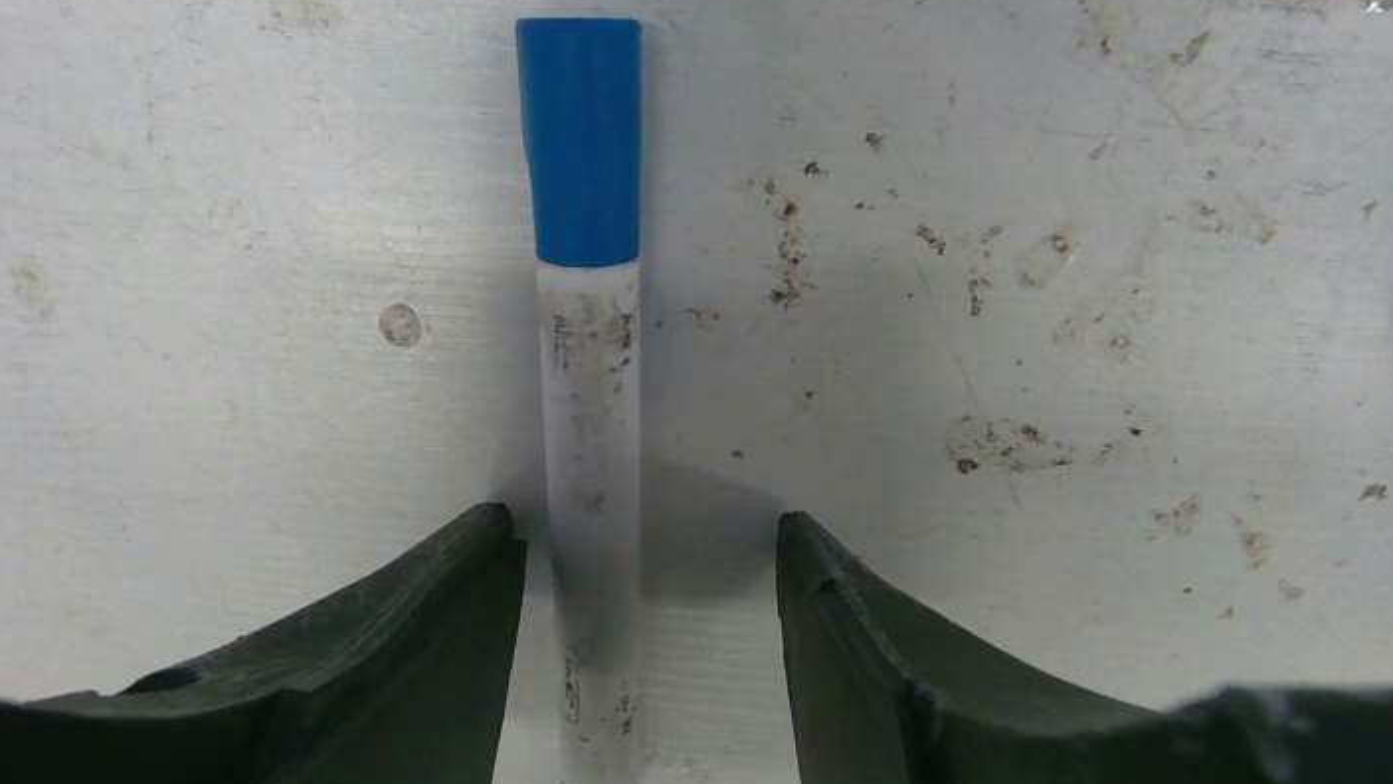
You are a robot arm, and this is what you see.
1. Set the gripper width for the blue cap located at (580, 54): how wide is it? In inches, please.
0.6 in
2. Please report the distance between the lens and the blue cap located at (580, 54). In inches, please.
4.1 in
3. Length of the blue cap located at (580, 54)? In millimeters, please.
31 mm
